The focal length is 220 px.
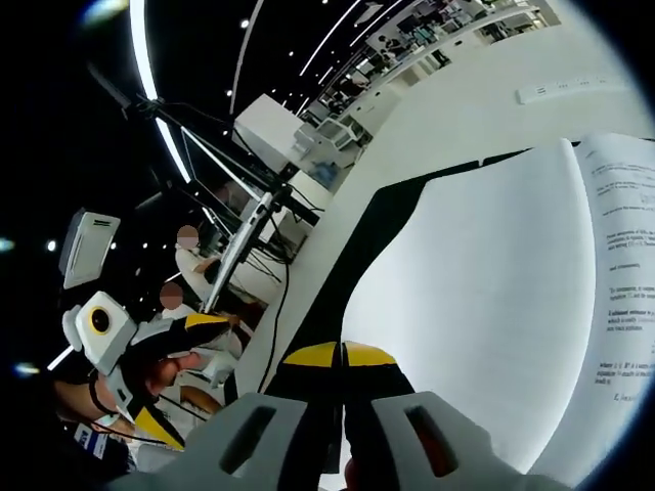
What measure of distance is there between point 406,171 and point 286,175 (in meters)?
4.389

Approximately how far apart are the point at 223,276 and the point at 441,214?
14.51 inches

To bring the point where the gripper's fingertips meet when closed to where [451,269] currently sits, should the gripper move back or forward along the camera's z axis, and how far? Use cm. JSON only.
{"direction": "forward", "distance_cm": 2.2}

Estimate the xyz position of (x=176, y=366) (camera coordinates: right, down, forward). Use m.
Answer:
(-0.174, 0.127, 0.162)

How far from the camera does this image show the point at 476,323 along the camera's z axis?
0.346 ft

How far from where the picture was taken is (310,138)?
329.0cm

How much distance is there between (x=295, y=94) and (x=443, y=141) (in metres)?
5.389

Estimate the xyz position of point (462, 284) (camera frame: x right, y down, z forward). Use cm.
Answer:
(8.8, 2.4, 13.1)

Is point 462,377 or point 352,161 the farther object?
point 352,161

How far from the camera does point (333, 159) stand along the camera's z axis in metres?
3.463

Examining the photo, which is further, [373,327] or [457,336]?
[373,327]

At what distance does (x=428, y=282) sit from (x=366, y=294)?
72mm

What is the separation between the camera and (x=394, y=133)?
46.6 cm

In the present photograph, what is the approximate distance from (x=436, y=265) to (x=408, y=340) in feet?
0.210

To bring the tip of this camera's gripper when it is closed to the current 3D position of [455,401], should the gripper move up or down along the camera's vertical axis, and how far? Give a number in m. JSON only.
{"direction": "down", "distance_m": 0.022}

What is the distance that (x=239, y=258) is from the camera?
15.80 inches

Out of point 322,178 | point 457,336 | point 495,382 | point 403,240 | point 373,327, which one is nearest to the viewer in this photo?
point 495,382

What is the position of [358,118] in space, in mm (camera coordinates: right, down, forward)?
(294, -1711, 2419)

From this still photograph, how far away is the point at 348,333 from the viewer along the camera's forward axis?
0.200 metres

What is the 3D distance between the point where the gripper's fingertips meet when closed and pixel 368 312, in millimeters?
76

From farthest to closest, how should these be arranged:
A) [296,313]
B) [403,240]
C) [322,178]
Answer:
[322,178], [296,313], [403,240]

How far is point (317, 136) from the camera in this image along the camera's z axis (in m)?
3.125

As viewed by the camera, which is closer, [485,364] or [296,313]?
[485,364]

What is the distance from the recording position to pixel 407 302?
0.546 feet

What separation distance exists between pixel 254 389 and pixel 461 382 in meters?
0.315

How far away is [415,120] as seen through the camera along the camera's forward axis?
41.2 centimetres

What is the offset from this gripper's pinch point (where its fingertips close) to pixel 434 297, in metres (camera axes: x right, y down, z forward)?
(0.069, -0.027, 0.021)
